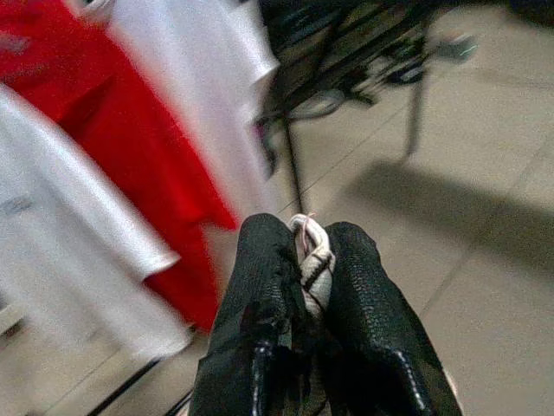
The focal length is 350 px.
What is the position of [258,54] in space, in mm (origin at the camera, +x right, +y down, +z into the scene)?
(-25, -214, 495)

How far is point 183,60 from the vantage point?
16.23 inches

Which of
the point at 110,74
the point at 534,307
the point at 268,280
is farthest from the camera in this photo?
the point at 534,307

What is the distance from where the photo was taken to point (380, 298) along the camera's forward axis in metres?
0.062

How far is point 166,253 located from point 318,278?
16.90 inches

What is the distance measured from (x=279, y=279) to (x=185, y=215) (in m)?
0.426

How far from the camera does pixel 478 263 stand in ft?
2.947

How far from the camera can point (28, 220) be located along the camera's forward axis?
47.6cm

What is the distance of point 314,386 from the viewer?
0.231 ft

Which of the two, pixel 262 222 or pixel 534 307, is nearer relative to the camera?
pixel 262 222

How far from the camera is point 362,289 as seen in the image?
64 mm

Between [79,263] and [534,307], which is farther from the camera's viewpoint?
[534,307]

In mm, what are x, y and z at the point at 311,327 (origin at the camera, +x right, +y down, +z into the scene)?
(7, 23, 68)

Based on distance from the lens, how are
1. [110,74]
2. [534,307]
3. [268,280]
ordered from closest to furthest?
[268,280] → [110,74] → [534,307]

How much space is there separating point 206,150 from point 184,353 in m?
0.636

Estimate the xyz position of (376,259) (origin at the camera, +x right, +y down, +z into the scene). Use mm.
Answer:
(20, 11, 70)

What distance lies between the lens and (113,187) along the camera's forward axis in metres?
0.432

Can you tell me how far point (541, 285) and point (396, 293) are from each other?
1.002m

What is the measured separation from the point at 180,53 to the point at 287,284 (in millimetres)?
409

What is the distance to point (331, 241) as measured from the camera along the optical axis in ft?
0.233

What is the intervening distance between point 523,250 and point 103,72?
1003mm

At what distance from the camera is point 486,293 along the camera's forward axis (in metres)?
0.847

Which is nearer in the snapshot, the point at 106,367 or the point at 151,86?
the point at 151,86
